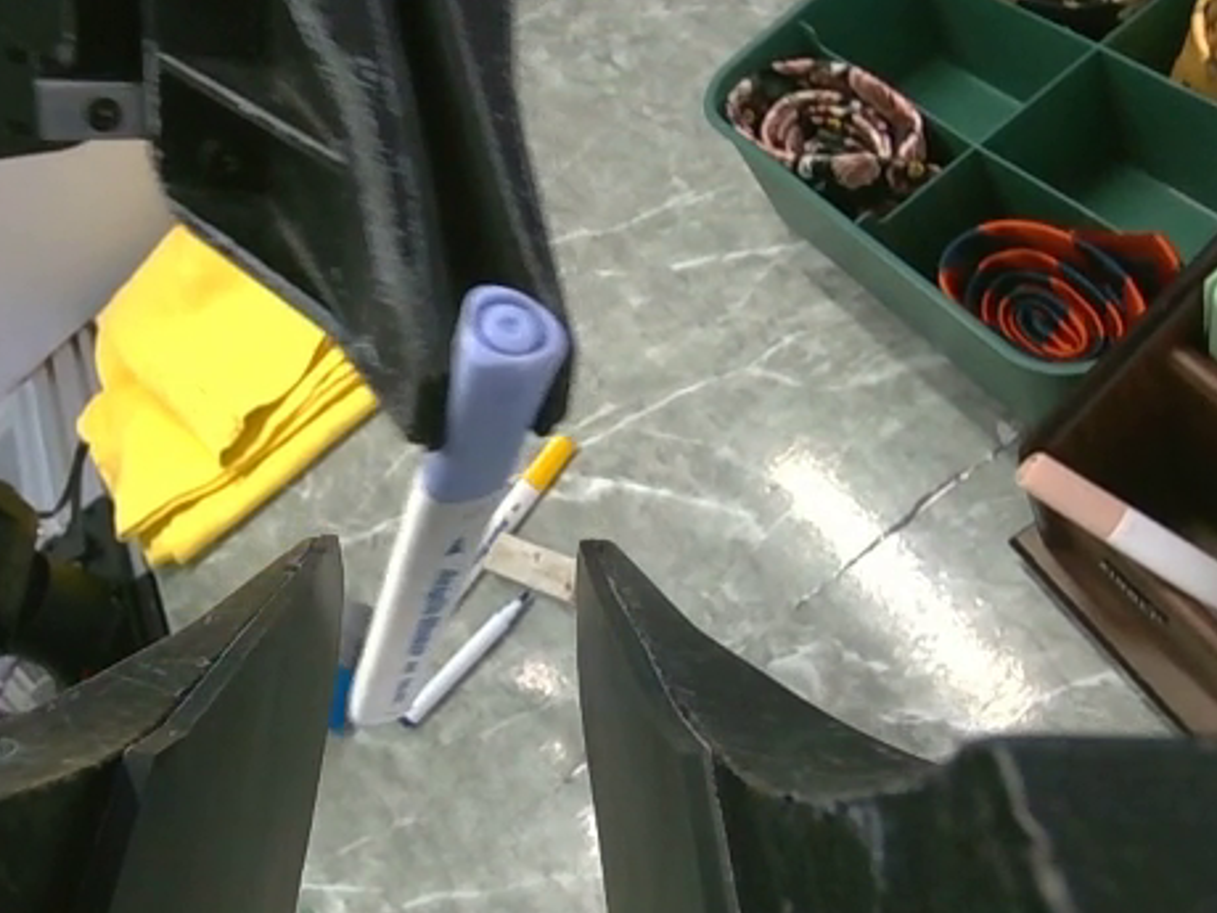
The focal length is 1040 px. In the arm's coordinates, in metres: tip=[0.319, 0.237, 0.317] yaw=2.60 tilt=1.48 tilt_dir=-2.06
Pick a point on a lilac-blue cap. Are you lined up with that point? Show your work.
Lilac-blue cap: at (509, 342)
Where the gripper would land if it went straight down: (453, 560)
Gap right in the image ≈ 0.028 m
Gap up in the image ≈ 0.005 m
Image right, in the arm's axes = (cos(yaw), sin(yaw)) = (cos(2.60), sin(2.60)) = (-0.857, 0.516)
Image up, in the arm's axes = (-sin(yaw), cos(yaw)) = (-0.516, -0.857)
Move = gap right * image right + gap up * image up = 0.028 * (-0.857, 0.516) + 0.005 * (-0.516, -0.857) = (-0.027, 0.010) m
New position = tip + move = (0.319, 0.237) + (-0.027, 0.010) = (0.292, 0.247) m
Length of the move = sqrt((-0.027)^2 + 0.010^2) = 0.029 m
Lined up (within 0.02 m)? 0.029 >= 0.02, so no
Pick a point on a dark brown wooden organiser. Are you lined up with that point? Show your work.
Dark brown wooden organiser: at (1162, 424)
Where the gripper would land if it went straight down: (453, 560)
Gap right in the image ≈ 0.119 m
Gap up in the image ≈ 0.115 m
Image right, in the arm's axes = (cos(yaw), sin(yaw)) = (cos(2.60), sin(2.60)) = (-0.857, 0.516)
Image up, in the arm's axes = (-sin(yaw), cos(yaw)) = (-0.516, -0.857)
Move = gap right * image right + gap up * image up = 0.119 * (-0.857, 0.516) + 0.115 * (-0.516, -0.857) = (-0.161, -0.037) m
New position = tip + move = (0.319, 0.237) + (-0.161, -0.037) = (0.158, 0.200) m
Length of the move = sqrt((-0.161)^2 + (-0.037)^2) = 0.165 m
Lined up (within 0.02 m)? 0.165 >= 0.02, so no
